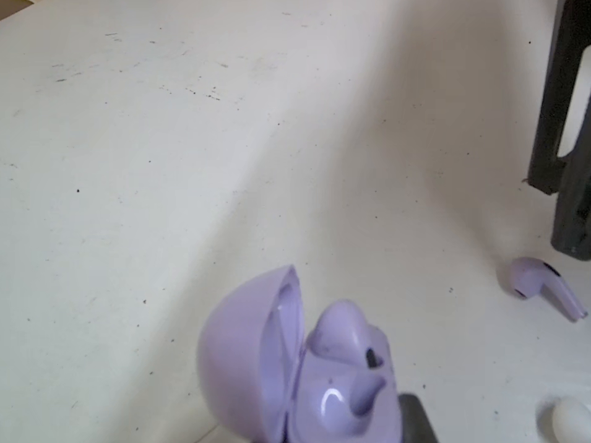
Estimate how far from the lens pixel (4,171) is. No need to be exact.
around 31 cm
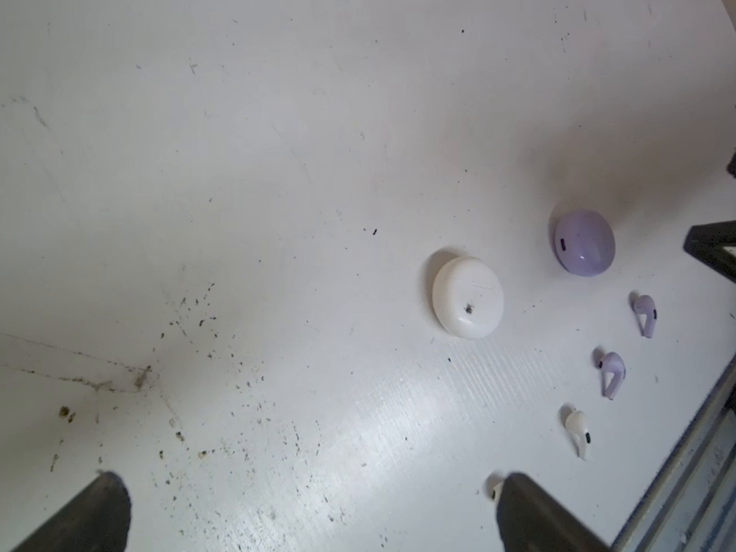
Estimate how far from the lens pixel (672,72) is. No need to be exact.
around 45 cm
